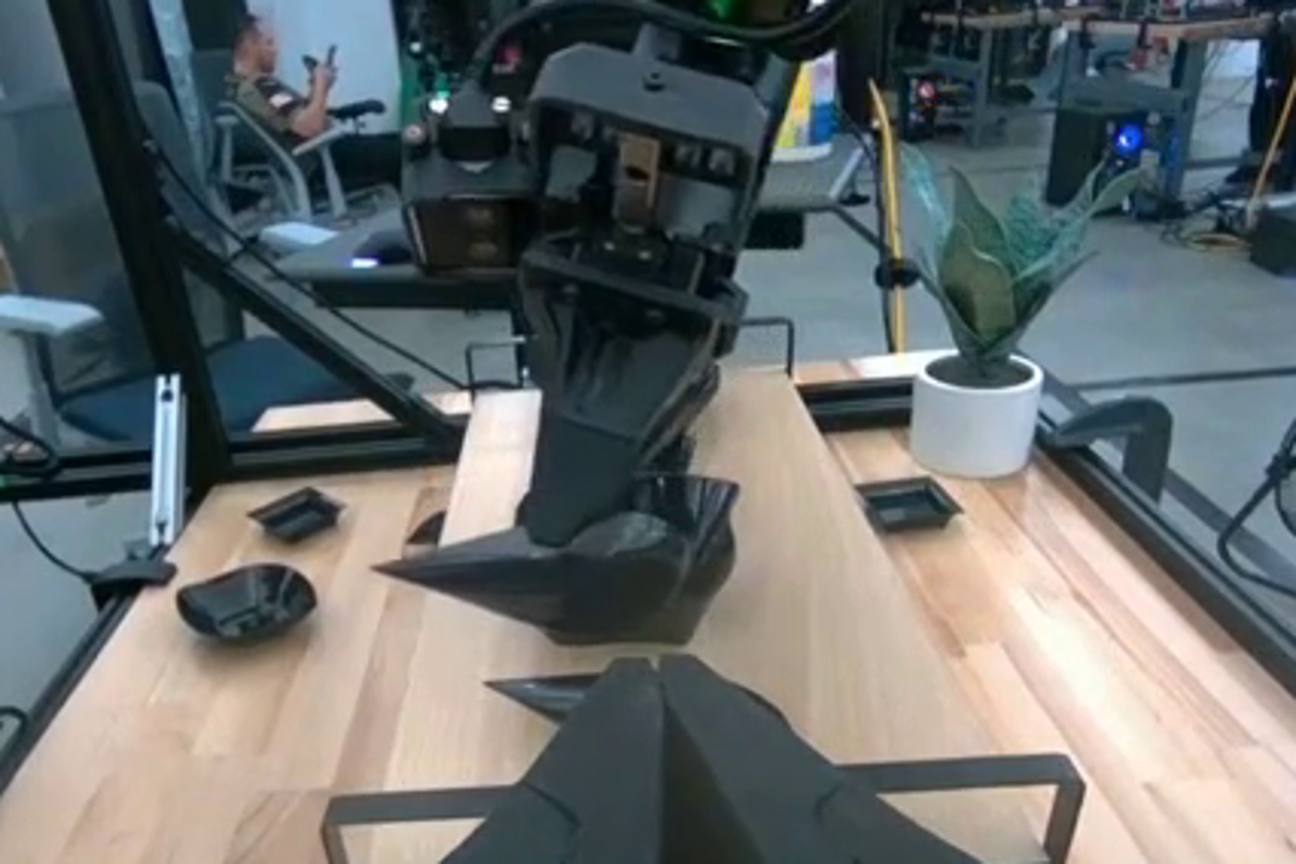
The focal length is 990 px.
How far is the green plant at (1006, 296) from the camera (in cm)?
73.3
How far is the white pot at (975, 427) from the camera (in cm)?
73.6
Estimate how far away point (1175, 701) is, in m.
0.536
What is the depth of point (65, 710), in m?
0.621
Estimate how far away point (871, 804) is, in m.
0.072
